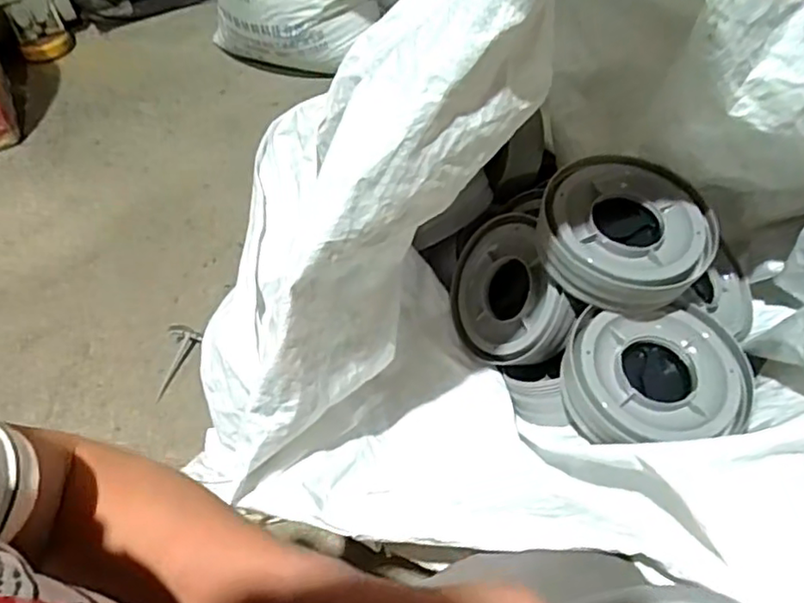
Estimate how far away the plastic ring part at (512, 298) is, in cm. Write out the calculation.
Opposite edges: (512, 212), (512, 366)
True size ≈ 16.9 cm
Size in the image = 366 - 212 = 154 px
Focal length ≈ 630 px
Depth = focal length × true size / size in the image = 630 × 16.9 / 154 = 69.1 cm
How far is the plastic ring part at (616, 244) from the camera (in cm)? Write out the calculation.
Opposite edges: (535, 233), (719, 233)
True size ≈ 17.8 cm
Size in the image = 719 - 535 = 184 px
Depth = focal length × true size / size in the image = 630 × 17.8 / 184 = 60.9 cm
